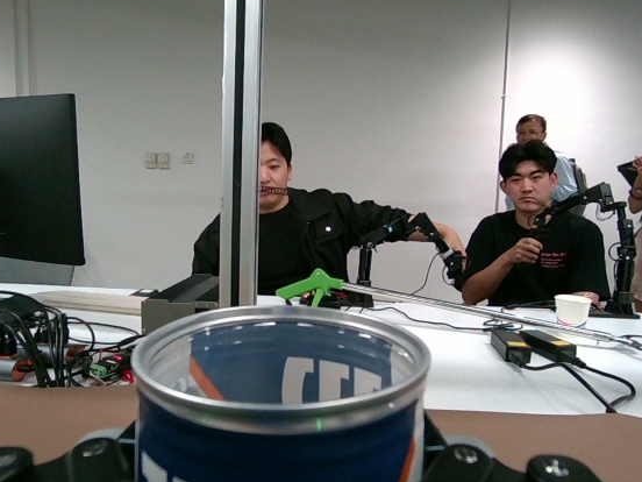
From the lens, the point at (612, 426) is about 54.8 centimeters away.
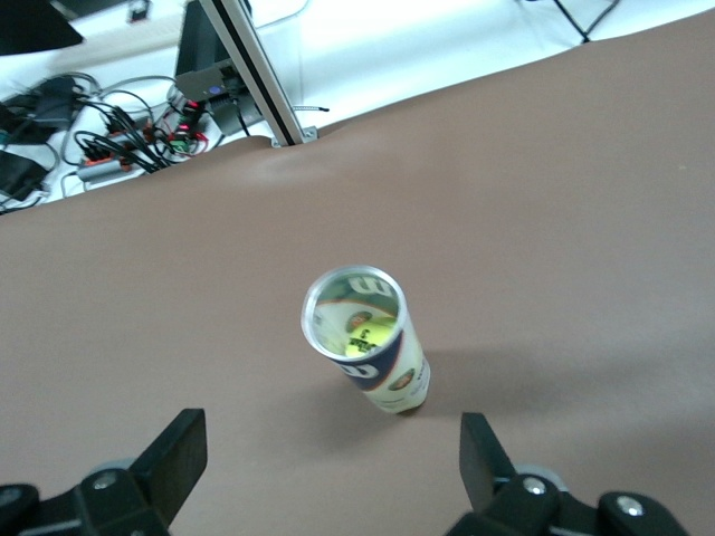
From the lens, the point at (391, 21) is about 83.8 centimeters away.
